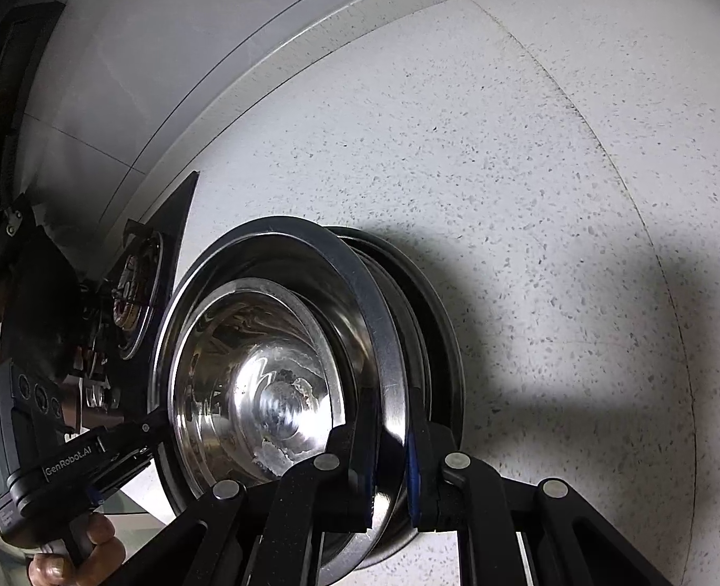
1. Am I right that the surface at (217, 293) is closer to the camera than the surface at (607, 305), or not? (Y/N)
N
2. Compute the depth of the surface at (474, 80) in camera coordinates.
The surface at (474, 80) sits about 7.3 in away.
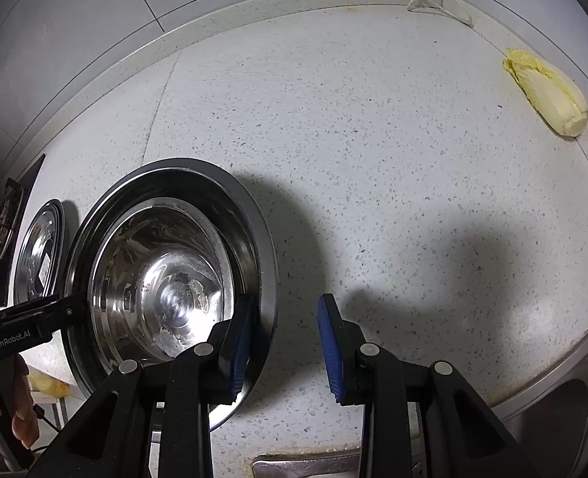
3. Compute the depth of the surface at (166, 258) in camera coordinates.
The surface at (166, 258) sits about 6.5 in away.
